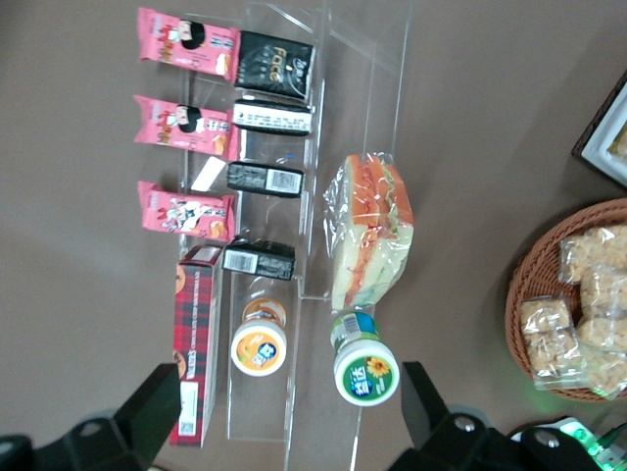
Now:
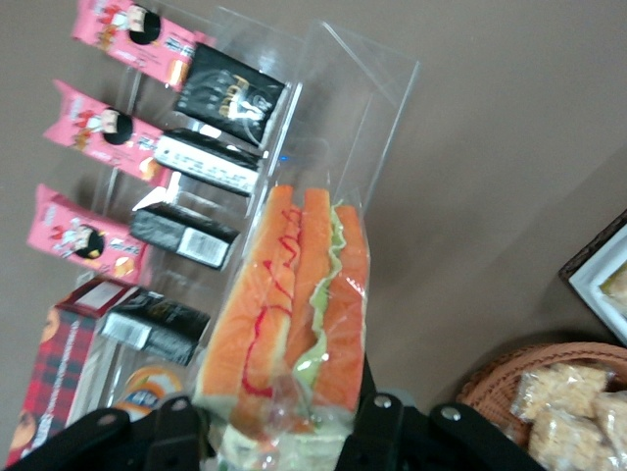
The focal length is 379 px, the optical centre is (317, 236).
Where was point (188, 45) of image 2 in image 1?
[228, 40]
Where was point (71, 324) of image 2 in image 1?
[193, 275]
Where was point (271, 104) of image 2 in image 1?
[306, 62]
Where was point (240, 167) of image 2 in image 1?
[297, 112]
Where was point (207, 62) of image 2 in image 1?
[252, 43]
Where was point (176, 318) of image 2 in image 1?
[273, 246]
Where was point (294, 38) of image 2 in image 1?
[301, 15]
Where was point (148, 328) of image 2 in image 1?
[255, 256]
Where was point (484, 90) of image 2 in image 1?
[467, 14]
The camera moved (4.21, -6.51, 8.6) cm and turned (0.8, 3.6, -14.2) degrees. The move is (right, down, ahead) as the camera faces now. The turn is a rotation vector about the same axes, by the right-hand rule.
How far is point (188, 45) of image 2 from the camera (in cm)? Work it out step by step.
In image 1: (228, 40)
Lens distortion: small
Corrected for the turn = (228, 40) rotated by (-0.8, -3.6, 14.2) degrees = (254, 25)
Parallax in x = 254 − 188 = 66 px
Pixels from centre = 254 − 317 = -63 px
Depth = (focal length × move right − pixels from centre × move ahead) / parallax = (379 × 4.21 − (-63) × 8.6) / 66 = (1595.59 − (-541.8)) / 66 = 2137.39 / 66 = 32.4 cm
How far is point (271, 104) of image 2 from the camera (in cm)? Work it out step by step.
In image 1: (306, 62)
Lens distortion: small
Corrected for the turn = (306, 62) rotated by (-0.8, -3.6, 14.2) degrees = (325, 68)
Parallax in x = 325 − 271 = 54 px
Pixels from centre = 325 − 317 = 8 px
Depth = (focal length × move right − pixels from centre × move ahead) / parallax = (379 × 4.21 − 8 × 8.6) / 54 = (1595.59 − 68.8) / 54 = 1526.79 / 54 = 28.3 cm
